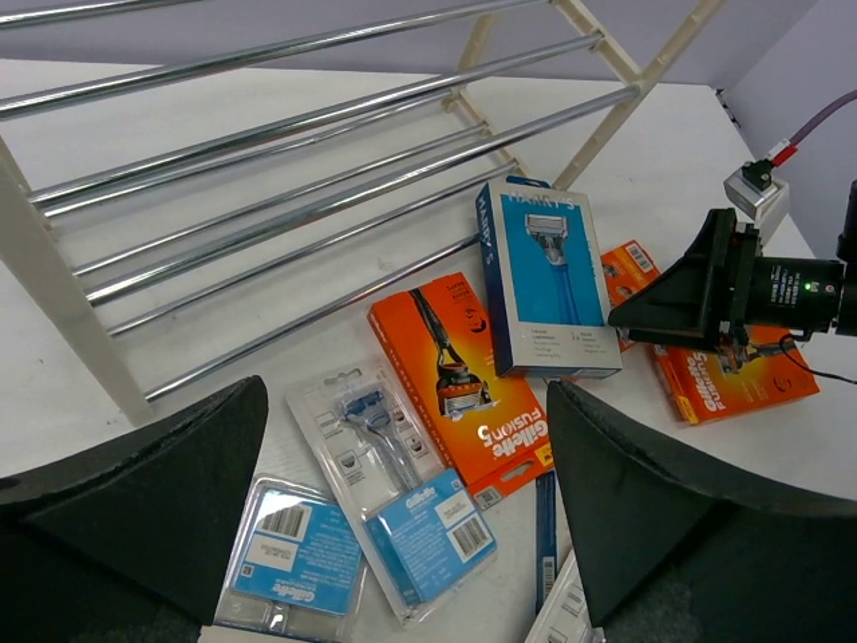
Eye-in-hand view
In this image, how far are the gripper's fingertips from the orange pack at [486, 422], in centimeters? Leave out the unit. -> 31.2
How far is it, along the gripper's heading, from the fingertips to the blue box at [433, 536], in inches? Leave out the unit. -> 1.7
